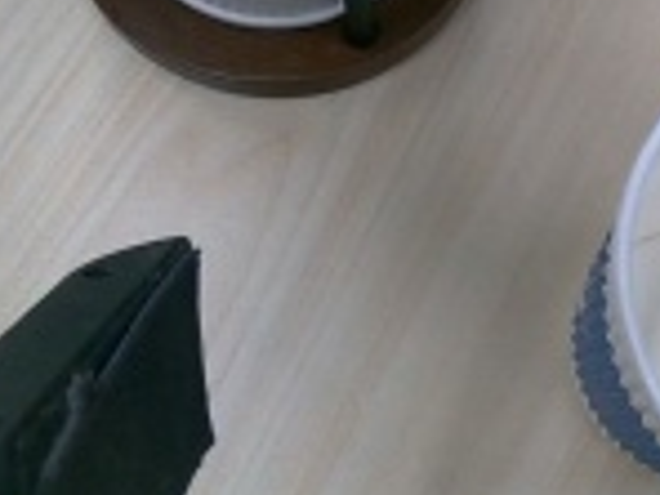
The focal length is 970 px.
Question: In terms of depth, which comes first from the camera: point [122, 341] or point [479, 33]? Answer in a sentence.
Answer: Point [122, 341] is closer to the camera.

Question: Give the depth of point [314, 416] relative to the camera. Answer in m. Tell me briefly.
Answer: 0.224 m from the camera.

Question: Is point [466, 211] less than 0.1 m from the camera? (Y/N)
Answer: N

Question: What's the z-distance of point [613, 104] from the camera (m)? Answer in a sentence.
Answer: I'd estimate 0.237 m.

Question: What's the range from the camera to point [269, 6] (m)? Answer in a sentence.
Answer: The depth is 0.225 m.

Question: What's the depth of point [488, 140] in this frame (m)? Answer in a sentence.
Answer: It's 0.236 m away.

